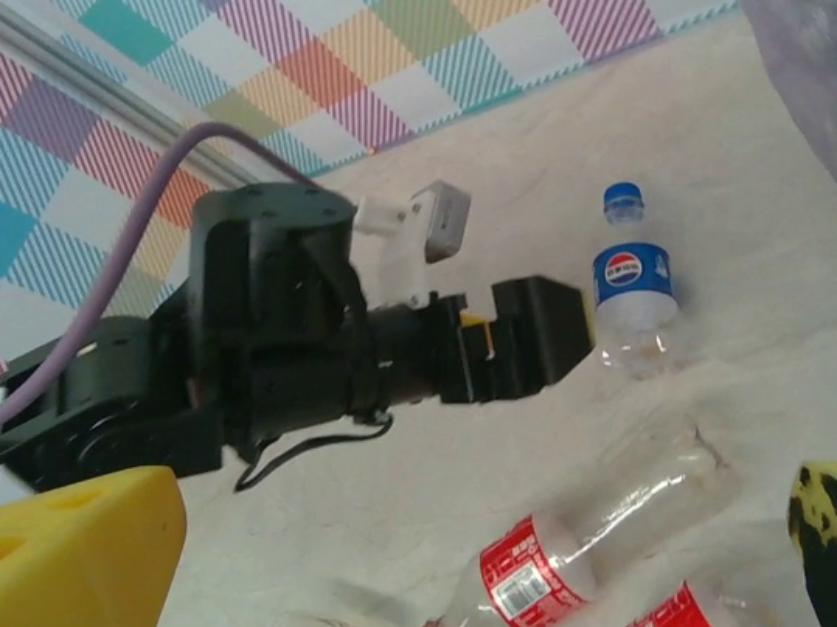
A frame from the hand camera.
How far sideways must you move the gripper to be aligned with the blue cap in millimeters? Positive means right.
117
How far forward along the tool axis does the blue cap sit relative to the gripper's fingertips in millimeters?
396
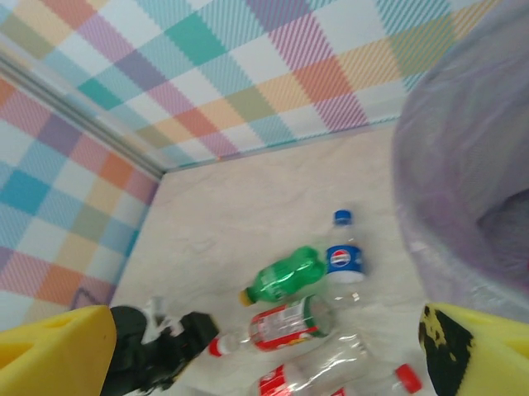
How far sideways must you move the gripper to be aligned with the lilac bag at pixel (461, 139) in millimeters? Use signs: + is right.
154
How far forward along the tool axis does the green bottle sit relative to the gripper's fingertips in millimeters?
348
